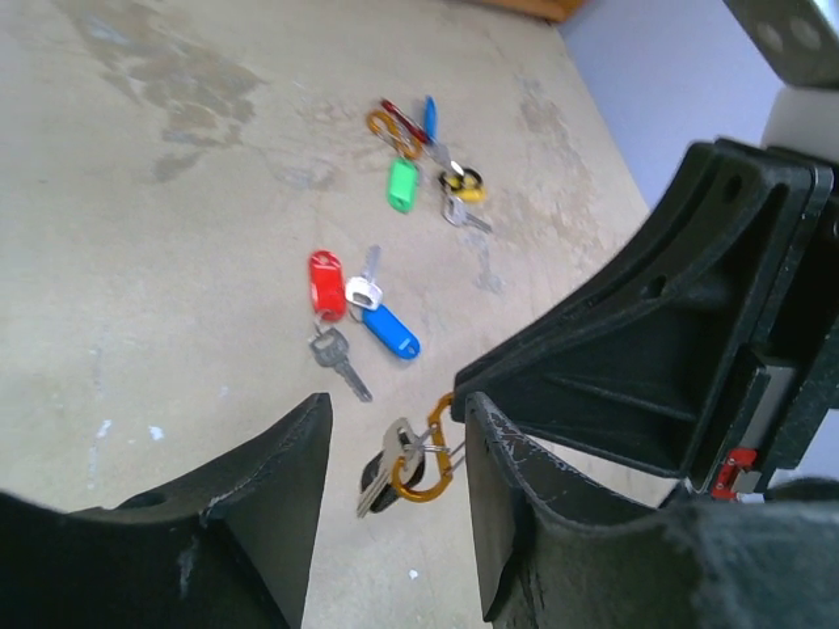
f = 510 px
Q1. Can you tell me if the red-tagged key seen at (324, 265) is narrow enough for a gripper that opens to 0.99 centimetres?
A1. no

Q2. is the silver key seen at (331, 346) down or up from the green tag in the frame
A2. down

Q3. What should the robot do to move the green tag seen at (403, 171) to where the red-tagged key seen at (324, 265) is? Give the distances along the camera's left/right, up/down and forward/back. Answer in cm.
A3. 4.7 to the left, then 8.2 down, then 7.1 back

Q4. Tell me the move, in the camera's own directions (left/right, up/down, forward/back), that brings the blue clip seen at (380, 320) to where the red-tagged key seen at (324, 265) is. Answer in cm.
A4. 3.6 to the left, then 3.5 up, then 0.9 back

